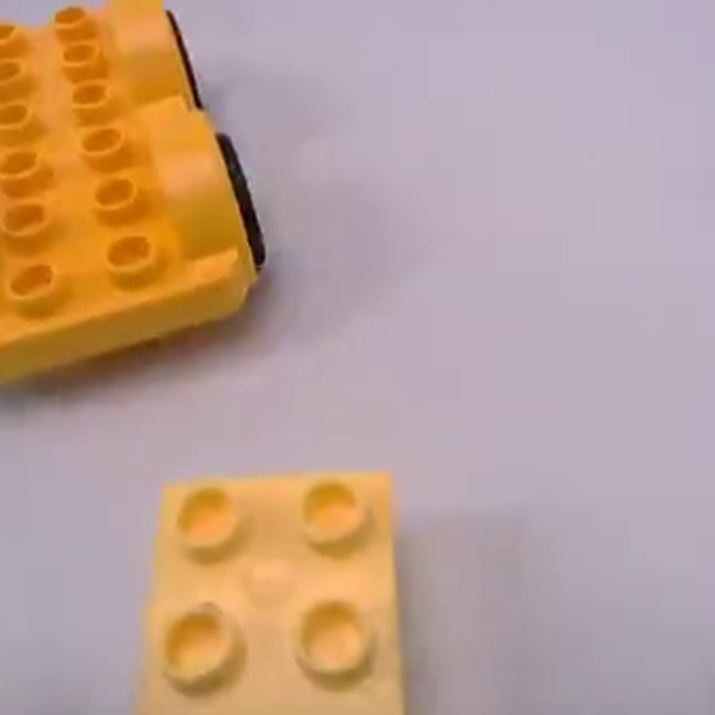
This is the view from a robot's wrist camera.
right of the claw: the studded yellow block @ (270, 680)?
nope
